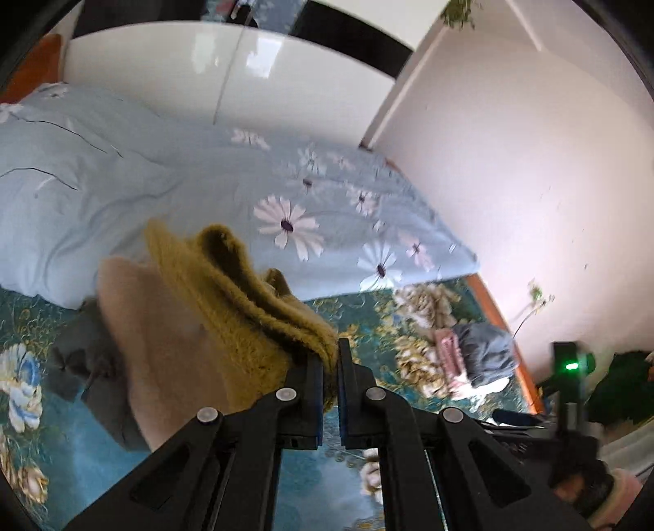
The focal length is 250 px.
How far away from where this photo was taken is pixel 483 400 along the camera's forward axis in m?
0.597

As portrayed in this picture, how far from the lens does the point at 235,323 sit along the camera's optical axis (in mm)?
118

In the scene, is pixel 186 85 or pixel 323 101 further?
pixel 323 101

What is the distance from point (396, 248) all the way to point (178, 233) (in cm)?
63.2

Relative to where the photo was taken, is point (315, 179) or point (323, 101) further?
point (323, 101)

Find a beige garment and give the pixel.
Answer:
(163, 351)

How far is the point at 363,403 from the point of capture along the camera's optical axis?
74 mm

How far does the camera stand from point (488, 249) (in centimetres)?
177.0

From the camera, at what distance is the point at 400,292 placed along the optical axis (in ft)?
2.435

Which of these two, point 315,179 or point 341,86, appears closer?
point 315,179

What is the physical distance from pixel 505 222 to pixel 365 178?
4.483ft

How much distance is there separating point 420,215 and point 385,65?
109.2 cm

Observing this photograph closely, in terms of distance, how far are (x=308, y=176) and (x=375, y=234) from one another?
0.337 m

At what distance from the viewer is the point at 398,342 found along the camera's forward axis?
2.057 ft

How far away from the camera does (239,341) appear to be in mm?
115

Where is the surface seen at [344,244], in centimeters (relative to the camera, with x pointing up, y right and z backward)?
(9.2, 5.0, -69.8)

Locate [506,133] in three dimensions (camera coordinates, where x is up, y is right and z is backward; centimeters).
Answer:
(117.6, 146.9, -139.8)

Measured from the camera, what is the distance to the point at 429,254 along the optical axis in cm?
84.7

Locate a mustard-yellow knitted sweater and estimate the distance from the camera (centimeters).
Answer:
[229, 297], 11.9 centimeters
